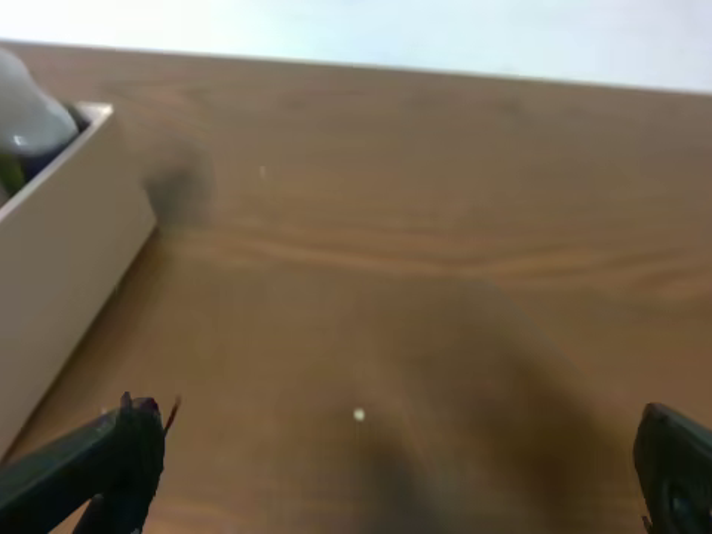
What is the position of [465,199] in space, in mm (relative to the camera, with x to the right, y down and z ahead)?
(90, -56, 391)

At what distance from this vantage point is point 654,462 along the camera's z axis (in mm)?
83

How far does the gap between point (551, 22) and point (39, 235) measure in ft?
1.765

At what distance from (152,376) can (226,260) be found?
0.095 metres

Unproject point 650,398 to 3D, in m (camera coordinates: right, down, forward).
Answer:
(0.167, 0.074, 0.258)

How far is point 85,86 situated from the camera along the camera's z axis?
1.759 feet

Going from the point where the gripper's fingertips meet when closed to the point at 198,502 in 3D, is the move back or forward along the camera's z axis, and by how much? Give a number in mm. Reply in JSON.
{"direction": "forward", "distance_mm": 132}

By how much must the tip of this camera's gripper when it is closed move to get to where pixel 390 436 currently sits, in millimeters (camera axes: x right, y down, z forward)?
(10, 53, 152)

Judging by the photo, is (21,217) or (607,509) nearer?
(607,509)

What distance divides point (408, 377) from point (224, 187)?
23.0 cm

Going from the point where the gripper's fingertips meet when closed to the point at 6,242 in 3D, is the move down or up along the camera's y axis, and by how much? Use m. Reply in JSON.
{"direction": "up", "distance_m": 0.046}

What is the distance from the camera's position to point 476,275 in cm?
32.9

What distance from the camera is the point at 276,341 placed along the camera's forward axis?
29.1 cm

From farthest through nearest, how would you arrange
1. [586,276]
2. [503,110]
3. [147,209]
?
[503,110] > [147,209] > [586,276]

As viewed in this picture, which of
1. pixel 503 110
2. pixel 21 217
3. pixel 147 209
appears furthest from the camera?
pixel 503 110

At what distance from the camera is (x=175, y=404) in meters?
0.263

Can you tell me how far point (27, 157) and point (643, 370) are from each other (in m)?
0.363

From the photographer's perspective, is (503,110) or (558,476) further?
(503,110)

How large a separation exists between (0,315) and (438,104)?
42.8 cm

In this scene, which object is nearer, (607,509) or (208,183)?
(607,509)

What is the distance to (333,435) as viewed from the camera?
0.812 ft

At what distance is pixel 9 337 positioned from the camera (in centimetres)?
23.9

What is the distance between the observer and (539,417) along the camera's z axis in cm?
25.2

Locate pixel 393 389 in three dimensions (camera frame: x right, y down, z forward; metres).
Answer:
(0.021, 0.068, 0.266)

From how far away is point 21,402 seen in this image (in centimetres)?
25.3

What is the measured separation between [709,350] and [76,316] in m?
0.379

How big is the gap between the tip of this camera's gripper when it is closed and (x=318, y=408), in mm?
172
